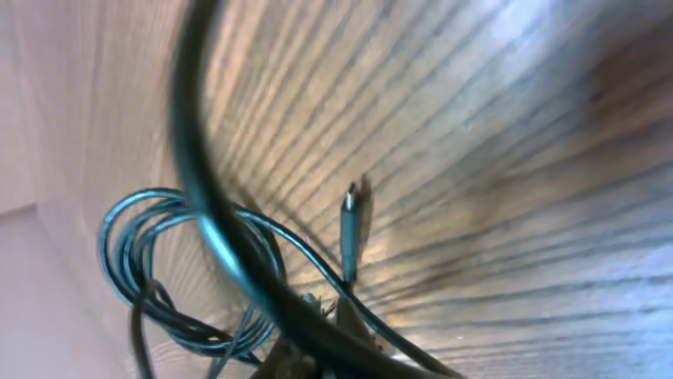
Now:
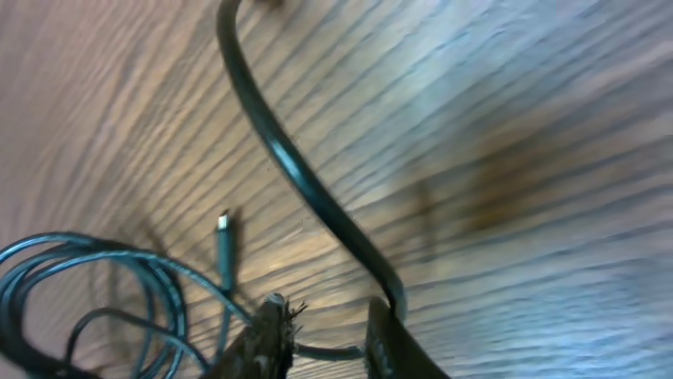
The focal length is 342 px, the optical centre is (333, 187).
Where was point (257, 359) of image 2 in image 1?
on the gripper
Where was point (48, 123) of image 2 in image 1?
[155, 104]
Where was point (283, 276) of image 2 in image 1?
[421, 257]
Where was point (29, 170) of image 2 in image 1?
[149, 152]
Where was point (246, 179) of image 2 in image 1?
[366, 141]
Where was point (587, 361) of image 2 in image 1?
out of view
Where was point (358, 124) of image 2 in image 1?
[538, 42]
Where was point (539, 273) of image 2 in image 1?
out of view
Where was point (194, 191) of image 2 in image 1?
[303, 161]
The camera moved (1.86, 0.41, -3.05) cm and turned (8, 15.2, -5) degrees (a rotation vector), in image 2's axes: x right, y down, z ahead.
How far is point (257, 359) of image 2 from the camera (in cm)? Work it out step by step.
In image 1: it moves with the camera, so can't triangulate
Depth by eye ≈ 6.0 cm
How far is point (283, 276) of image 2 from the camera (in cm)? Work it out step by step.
In image 1: (421, 257)
Lens distortion: small
Without the rotation = (421, 257) rotated by (-8, -15.2, 5) degrees = (321, 309)
Parallax in x = 321 - 283 = 38 px
Pixels from centre = 321 - 333 = -12 px
Depth = (focal length × move right - pixels from centre × move ahead) / parallax = (342 × 1.86 - (-12) × (-3.05)) / 38 = (636.12 - 36.6) / 38 = 599.52 / 38 = 15.8 cm
